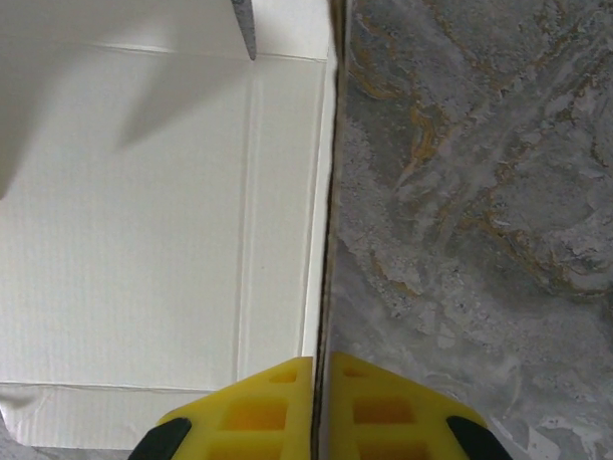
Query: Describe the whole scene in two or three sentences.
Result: A gripper with two yellow fingers is at the bottom of the view, with the edge of an upright cardboard wall between them. To the left are pale, creased cardboard panels with shadows across them, and to the right is a grey marbled surface. A dark, pointed shape also reaches down from the top edge.
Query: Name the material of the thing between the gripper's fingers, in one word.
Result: Cardboard
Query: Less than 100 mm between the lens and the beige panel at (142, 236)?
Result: no
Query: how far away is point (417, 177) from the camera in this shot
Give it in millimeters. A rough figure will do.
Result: 216
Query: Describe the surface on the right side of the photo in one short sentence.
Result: It is a grey, stone-look surface with marbled brown and whitish veining.
